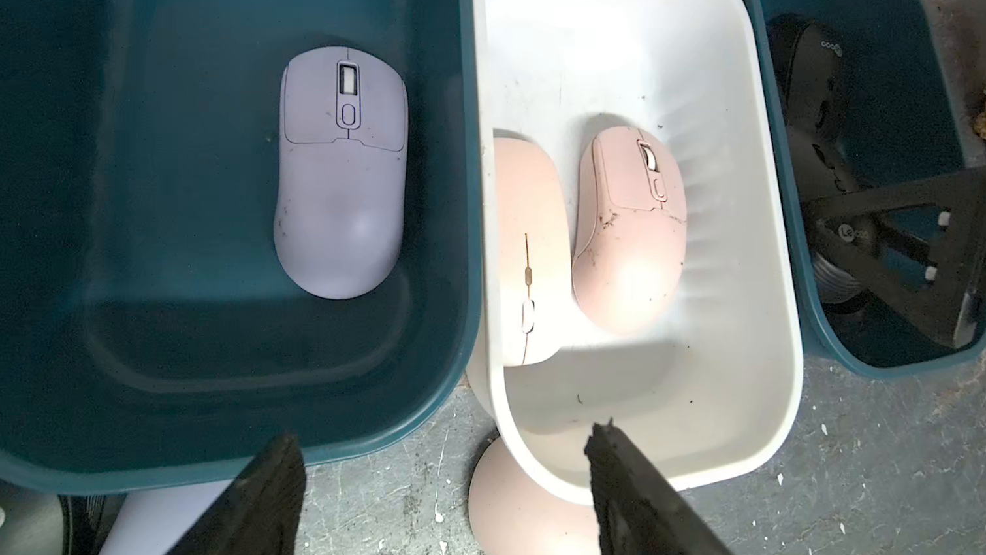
Query: Determine the displacement, expressed in the gripper frame, that brings the fingertips to the white bin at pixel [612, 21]. Measure in cm. Number only. Count right and up and forward as positive.
Result: [10.1, 6.5, 22.9]
